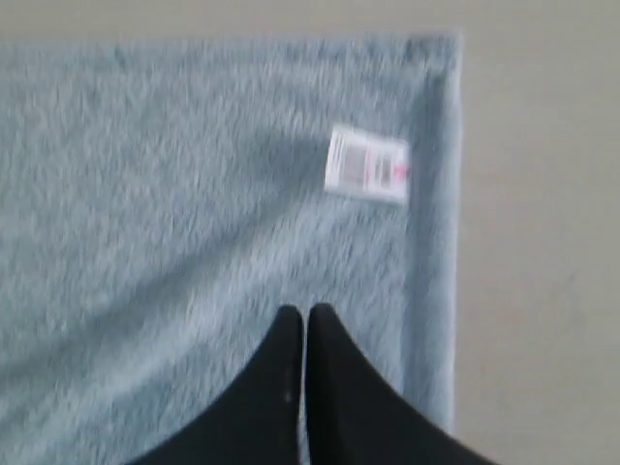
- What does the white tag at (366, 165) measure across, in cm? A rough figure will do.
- approximately 4 cm
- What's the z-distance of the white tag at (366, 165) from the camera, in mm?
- approximately 231 mm
